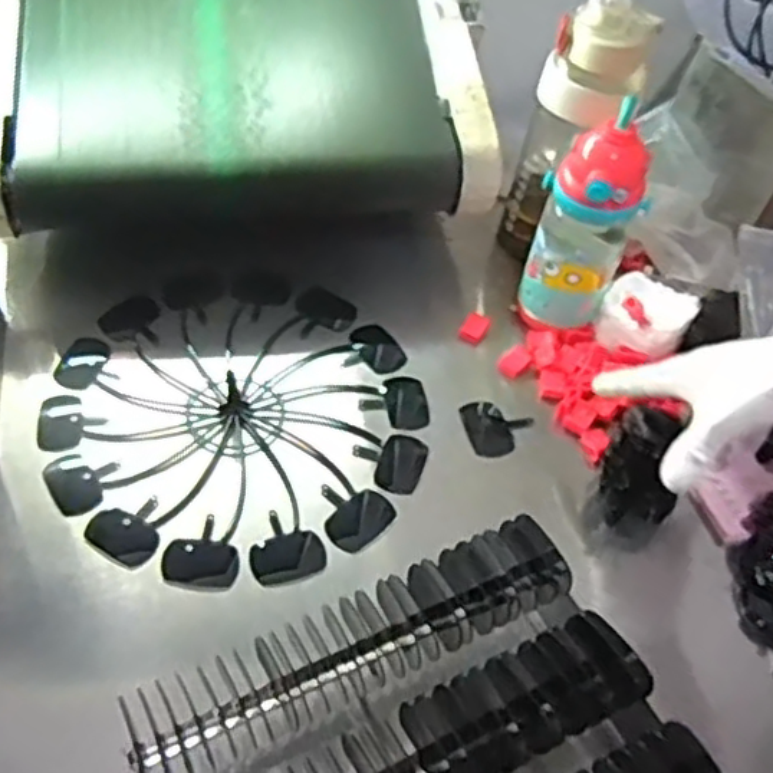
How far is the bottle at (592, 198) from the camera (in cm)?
74.7
